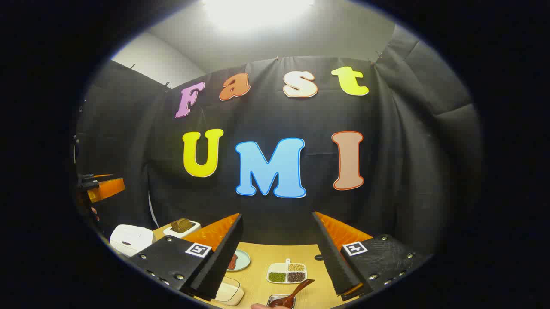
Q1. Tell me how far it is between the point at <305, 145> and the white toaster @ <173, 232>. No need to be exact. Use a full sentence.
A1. Measured in 3D, the distance from the point at <305, 145> to the white toaster @ <173, 232> is 785 millimetres.

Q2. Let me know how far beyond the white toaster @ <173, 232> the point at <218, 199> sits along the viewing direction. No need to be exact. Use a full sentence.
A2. From the camera, the point at <218, 199> is more distant than the white toaster @ <173, 232> by 279 millimetres.

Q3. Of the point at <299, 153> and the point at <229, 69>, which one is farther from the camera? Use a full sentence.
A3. In this photo, of the point at <229, 69> and the point at <299, 153>, the more distant one is the point at <229, 69>.

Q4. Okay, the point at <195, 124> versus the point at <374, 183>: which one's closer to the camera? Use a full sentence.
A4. Of the point at <195, 124> and the point at <374, 183>, the shallower in depth is the point at <374, 183>.

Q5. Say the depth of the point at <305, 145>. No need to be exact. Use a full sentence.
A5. The point at <305, 145> has a depth from the camera of 612 millimetres.

